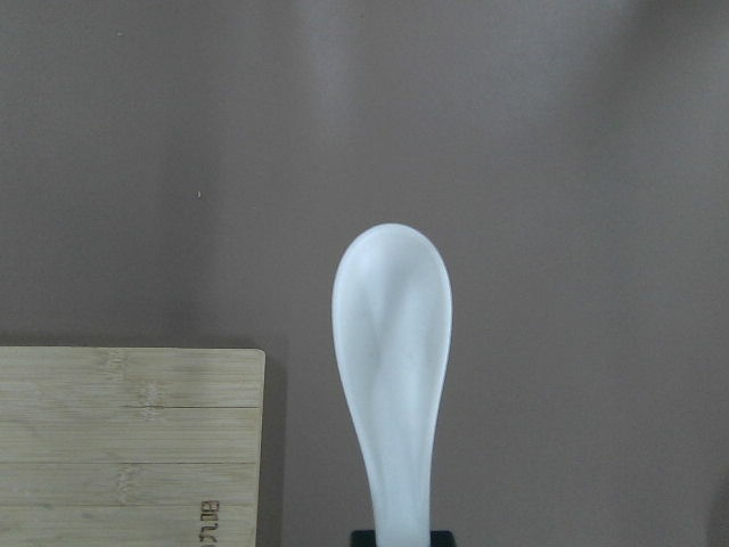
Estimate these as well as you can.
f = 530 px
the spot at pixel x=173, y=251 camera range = 0.336 m
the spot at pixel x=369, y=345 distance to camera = 0.181 m
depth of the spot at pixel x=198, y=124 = 0.355 m
